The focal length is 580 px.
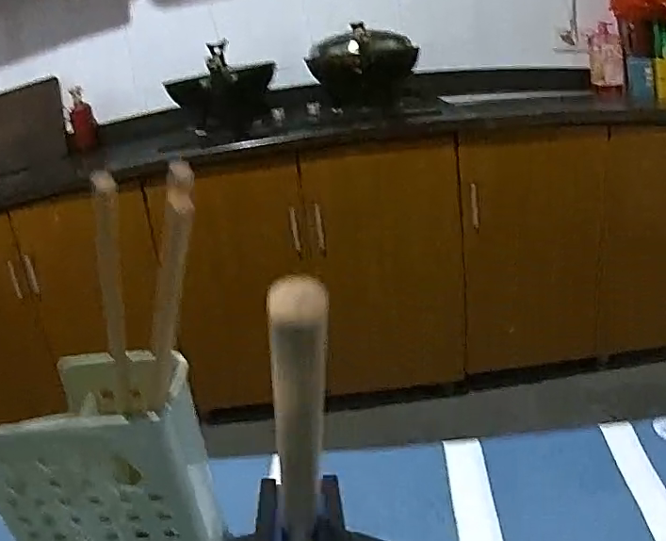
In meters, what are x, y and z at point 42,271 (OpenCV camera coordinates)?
(-0.754, -0.015, 1.381)

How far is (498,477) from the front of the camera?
0.382 m

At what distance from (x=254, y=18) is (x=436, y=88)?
0.624 m

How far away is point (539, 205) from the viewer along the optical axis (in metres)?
1.399

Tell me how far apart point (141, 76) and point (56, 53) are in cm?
32.7

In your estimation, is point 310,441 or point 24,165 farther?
point 24,165

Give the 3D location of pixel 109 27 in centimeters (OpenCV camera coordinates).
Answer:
(-72.0, -83.3, 171.4)

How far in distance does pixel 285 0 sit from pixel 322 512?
1.871 metres

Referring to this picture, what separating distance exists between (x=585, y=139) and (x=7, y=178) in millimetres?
1712

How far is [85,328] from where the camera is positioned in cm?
144.3

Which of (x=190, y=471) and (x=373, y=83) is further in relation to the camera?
(x=373, y=83)

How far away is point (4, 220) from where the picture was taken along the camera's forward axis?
1328mm

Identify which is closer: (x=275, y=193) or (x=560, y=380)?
(x=275, y=193)

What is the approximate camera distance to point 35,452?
25.2 cm

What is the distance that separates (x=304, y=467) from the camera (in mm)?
93

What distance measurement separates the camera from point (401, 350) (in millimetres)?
1529

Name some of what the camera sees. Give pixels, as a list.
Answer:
- upright chopstick (298, 382)

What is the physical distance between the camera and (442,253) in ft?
4.704
